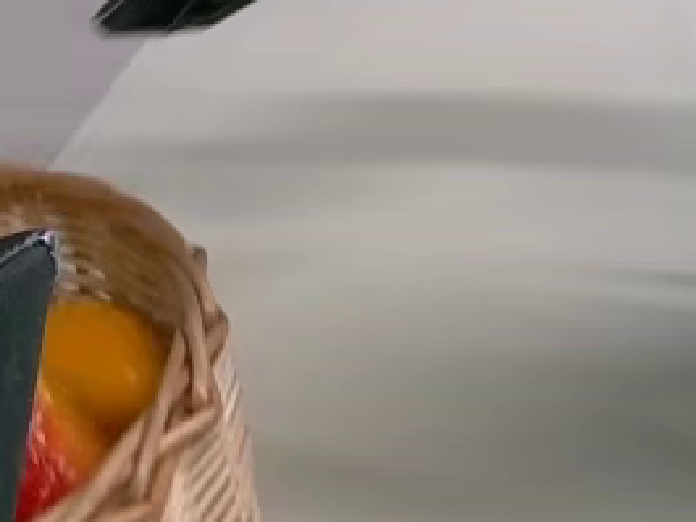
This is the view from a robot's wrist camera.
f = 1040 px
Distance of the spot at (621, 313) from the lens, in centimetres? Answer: 40.4
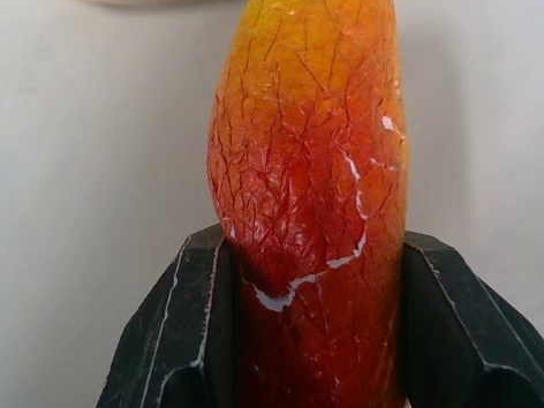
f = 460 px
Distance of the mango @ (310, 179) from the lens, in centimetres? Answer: 7.1
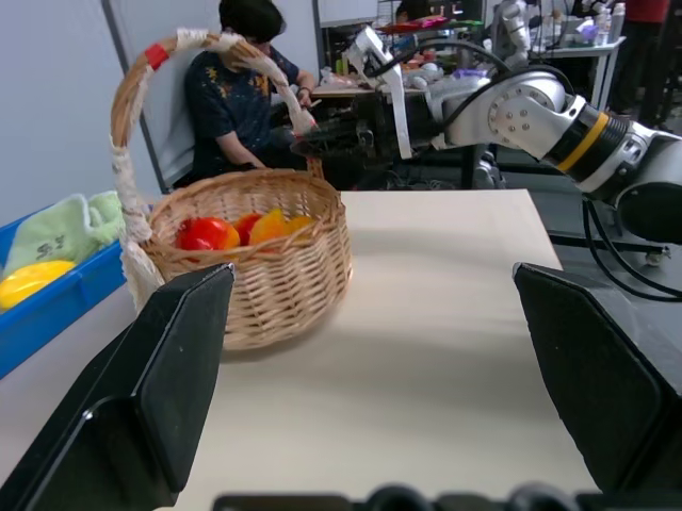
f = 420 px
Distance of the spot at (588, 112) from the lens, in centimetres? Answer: 33.4
